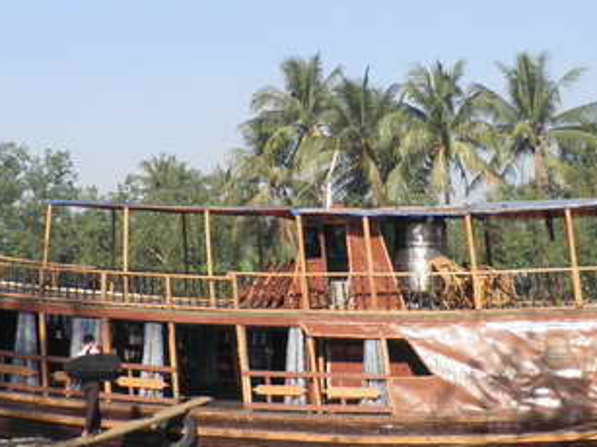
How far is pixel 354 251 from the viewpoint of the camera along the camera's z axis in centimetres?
1878

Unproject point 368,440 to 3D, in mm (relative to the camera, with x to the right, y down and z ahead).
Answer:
(1144, 3544, 17151)

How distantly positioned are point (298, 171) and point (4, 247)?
655 inches

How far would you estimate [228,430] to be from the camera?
1737 centimetres

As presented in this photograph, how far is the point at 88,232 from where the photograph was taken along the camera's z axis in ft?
131

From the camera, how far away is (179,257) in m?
36.8

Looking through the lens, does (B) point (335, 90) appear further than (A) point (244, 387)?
Yes

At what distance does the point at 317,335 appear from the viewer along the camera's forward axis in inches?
690

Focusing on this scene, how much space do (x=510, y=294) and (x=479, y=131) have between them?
15607 millimetres

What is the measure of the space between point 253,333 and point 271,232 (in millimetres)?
14478

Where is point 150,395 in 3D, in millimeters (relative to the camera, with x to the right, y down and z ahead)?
(-2498, 2924, 18044)

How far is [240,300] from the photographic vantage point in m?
18.7

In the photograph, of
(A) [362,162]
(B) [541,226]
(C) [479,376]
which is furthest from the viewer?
(B) [541,226]

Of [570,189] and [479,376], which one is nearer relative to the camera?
[479,376]

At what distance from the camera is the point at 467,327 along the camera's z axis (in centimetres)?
1699

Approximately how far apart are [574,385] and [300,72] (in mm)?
19584

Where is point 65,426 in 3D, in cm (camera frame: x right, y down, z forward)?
(-386, 338, 1767)

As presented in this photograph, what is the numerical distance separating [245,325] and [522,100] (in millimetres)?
21575

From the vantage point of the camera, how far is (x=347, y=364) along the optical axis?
18.2 m

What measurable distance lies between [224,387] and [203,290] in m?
8.25

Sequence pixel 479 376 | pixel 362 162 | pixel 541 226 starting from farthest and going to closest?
pixel 541 226 > pixel 362 162 > pixel 479 376

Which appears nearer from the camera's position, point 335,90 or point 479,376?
point 479,376

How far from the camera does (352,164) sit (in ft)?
108
